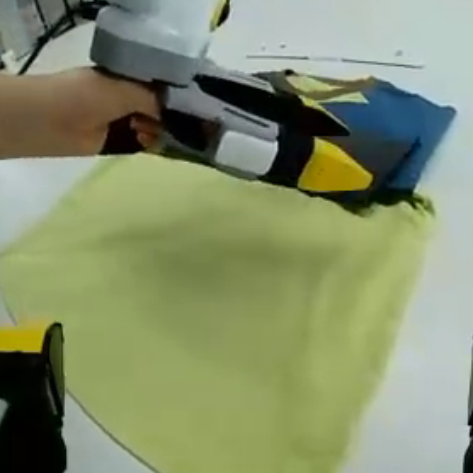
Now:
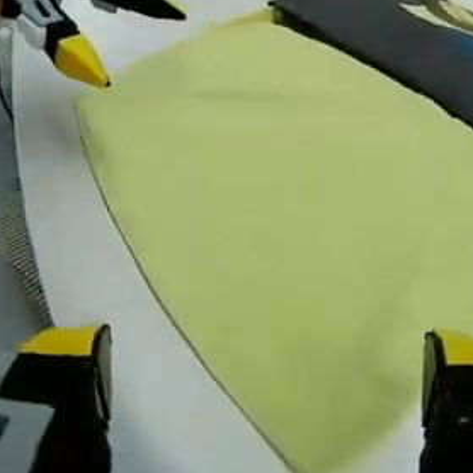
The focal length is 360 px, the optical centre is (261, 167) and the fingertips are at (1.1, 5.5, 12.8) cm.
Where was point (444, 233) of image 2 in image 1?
[325, 310]
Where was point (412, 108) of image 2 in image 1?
[276, 200]
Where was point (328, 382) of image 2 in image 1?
[265, 462]
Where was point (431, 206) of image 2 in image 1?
[307, 290]
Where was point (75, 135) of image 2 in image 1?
out of view
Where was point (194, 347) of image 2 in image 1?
[148, 463]
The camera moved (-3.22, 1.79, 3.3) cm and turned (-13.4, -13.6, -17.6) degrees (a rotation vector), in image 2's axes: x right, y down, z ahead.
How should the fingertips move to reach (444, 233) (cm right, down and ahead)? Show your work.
In image 1: (325, 310)
Lens distortion: too large to triangulate
Depth by eye ≈ 17.2 cm
Right of the camera ≈ 9.8 cm
Down from the camera ≈ 3.6 cm
From the fingertips = (right, down, depth) − fingertips = (9.8, 3.6, 17.2) − (1.1, 5.5, 12.8) = (8.7, -1.9, 4.4) cm
Would the fingertips close on that exact spot? no
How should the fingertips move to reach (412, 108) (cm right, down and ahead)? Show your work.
In image 1: (276, 200)
Lens distortion: too large to triangulate
Depth by eye ≈ 24.3 cm
Right of the camera ≈ 11.0 cm
Down from the camera ≈ -4.3 cm
From the fingertips = (right, down, depth) − fingertips = (11.0, -4.3, 24.3) − (1.1, 5.5, 12.8) = (9.9, -9.8, 11.5) cm
Would the fingertips close on that exact spot? no
